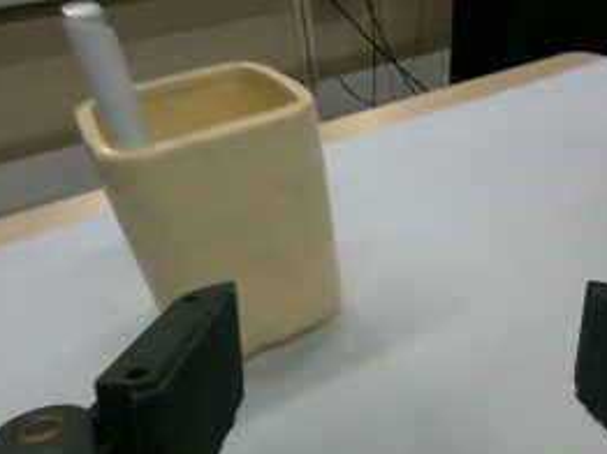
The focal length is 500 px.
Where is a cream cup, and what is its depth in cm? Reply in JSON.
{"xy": [225, 198], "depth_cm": 18.4}
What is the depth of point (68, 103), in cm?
136.6
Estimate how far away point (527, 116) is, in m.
0.44
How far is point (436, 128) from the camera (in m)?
0.44
